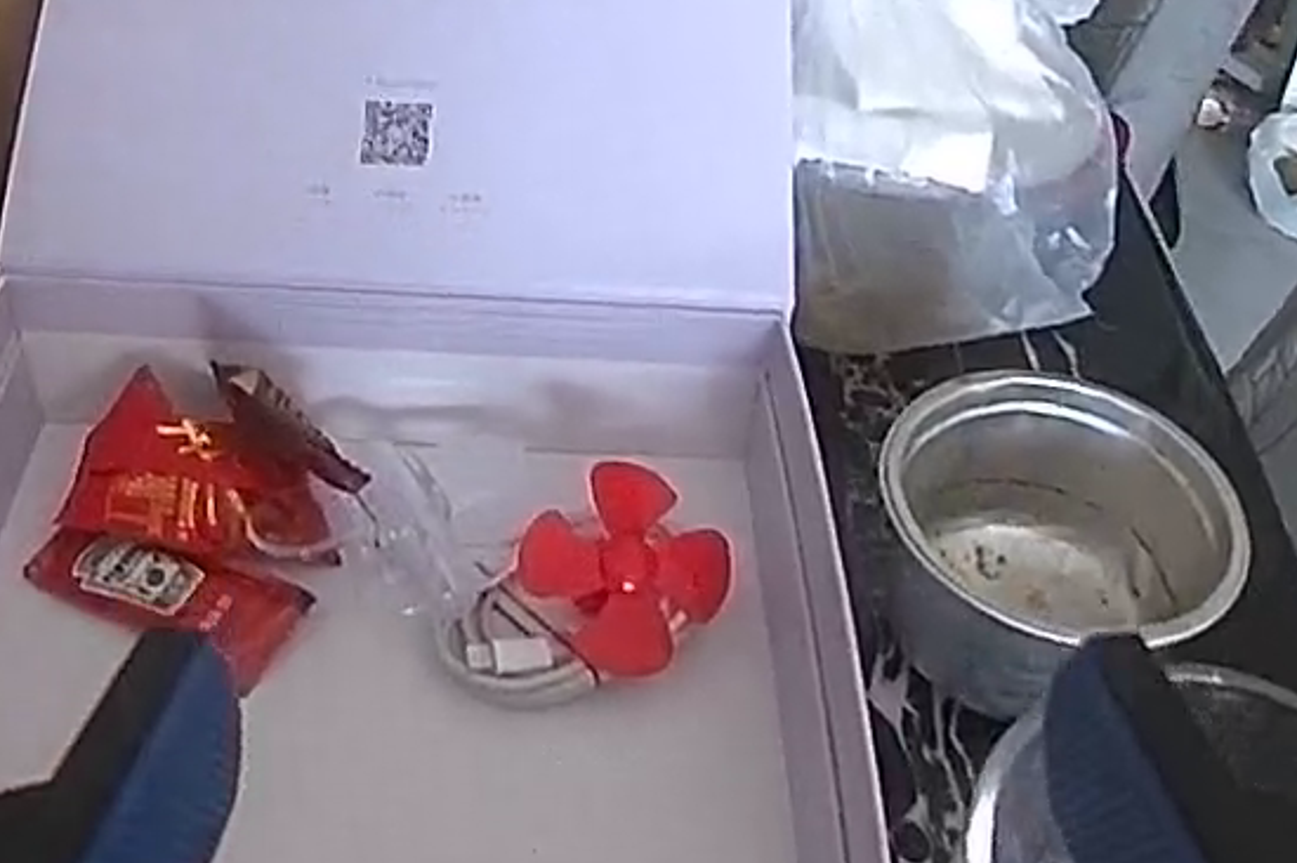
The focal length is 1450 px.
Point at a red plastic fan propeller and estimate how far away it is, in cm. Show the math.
Pixel: (640, 574)
Edge pixels: (571, 517), (683, 628)
Size in the image = √((683 − 571)² + (628 − 517)²) = 158 px
True size ≈ 4.1 cm
Depth = focal length × true size / size in the image = 1450 × 4.1 / 158 = 37.6 cm
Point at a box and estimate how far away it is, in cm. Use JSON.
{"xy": [416, 22], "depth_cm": 41.5}
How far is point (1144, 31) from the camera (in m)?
0.656
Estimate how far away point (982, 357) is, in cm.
48.5
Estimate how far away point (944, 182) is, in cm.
41.5
